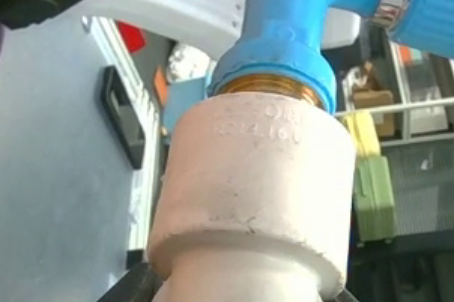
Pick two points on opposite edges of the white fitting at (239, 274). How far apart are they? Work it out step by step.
True size ≈ 3.4 cm
Edges: (153, 267), (343, 283)
Size in pixels = √((343 − 153)² + (283 − 267)²) = 191 px
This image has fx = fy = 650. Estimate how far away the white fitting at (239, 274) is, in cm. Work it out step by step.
Depth = focal length × true size / size in pixels = 650 × 3.4 / 191 = 11.6 cm
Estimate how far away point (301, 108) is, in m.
0.12
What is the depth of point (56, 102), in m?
0.72
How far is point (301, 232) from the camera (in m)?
0.11
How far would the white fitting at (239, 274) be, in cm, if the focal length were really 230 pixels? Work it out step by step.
Depth = focal length × true size / size in pixels = 230 × 3.4 / 191 = 4.1 cm
